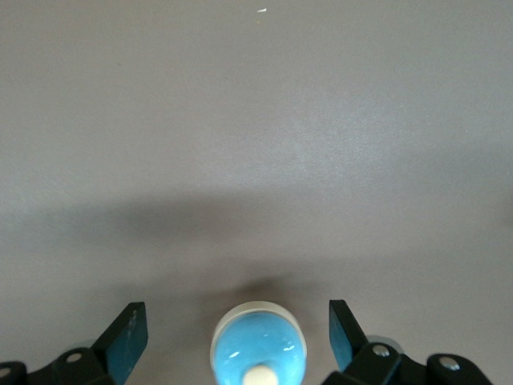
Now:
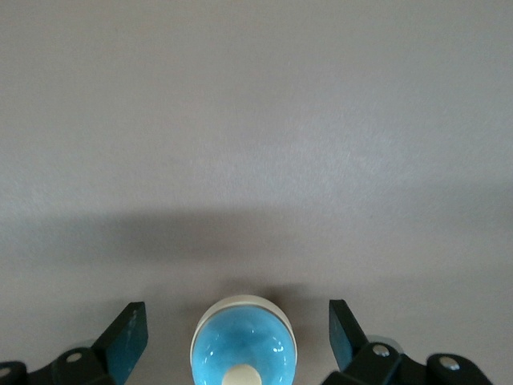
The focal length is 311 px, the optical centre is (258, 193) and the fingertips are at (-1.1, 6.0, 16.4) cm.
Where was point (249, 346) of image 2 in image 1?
[263, 349]
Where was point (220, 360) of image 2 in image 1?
[239, 362]
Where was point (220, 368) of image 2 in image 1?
[240, 369]
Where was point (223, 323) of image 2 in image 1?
[239, 329]
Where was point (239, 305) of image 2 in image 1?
[251, 312]
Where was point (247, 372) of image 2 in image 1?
[264, 372]
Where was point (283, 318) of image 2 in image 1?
[291, 319]
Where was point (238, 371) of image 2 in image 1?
[256, 372]
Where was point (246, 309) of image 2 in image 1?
[258, 315]
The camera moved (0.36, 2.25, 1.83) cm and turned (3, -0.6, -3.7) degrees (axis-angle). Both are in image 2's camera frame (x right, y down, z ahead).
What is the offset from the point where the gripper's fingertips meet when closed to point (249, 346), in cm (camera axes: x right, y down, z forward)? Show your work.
In image 1: (263, 349)
Lens distortion: small
Corrected for the turn = (263, 349) rotated by (-3, 0.6, 3.7) degrees = (256, 370)
Shift in y = 370 − 346 = 24 px
Pixels from centre = 370 − 193 = 177 px
Depth = (focal length × move down − pixels from centre × move ahead) / shift = (311 × 2.25 − 177 × 1.83) / 24 = (699.75 − 323.91) / 24 = 375.84 / 24 = 15.7 cm
Right of the camera = (x − centre x) × depth / focal length = (249 − 258) × 15.7 / 311 = -0.5 cm
Down from the camera = (y − centre y) × depth / focal length = (346 − 193) × 15.7 / 311 = 7.7 cm
From the fingertips = (right, down, depth) − fingertips = (-0.5, 7.7, 15.7) − (-1.1, 6.0, 16.4) = (0.6, 1.7, -0.7) cm
If I closed now, would that point be between the fingertips? maybe
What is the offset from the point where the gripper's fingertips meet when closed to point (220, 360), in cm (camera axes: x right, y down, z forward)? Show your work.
In image 1: (239, 362)
Lens distortion: small
Corrected for the turn = (239, 362) rotated by (-3, 0.6, 3.7) degrees = (230, 382)
Shift in y = 382 − 360 = 22 px
Pixels from centre = 382 − 193 = 189 px
Depth = (focal length × move down − pixels from centre × move ahead) / shift = (311 × 2.25 − 189 × 1.83) / 22 = (699.75 − 345.87) / 22 = 353.88 / 22 = 16.1 cm
Right of the camera = (x − centre x) × depth / focal length = (220 − 258) × 16.1 / 311 = -2.0 cm
Down from the camera = (y − centre y) × depth / focal length = (360 − 193) × 16.1 / 311 = 8.6 cm
From the fingertips = (right, down, depth) − fingertips = (-2.0, 8.6, 16.1) − (-1.1, 6.0, 16.4) = (-0.9, 2.6, -0.3) cm
If I closed now, would that point be between the fingertips? no
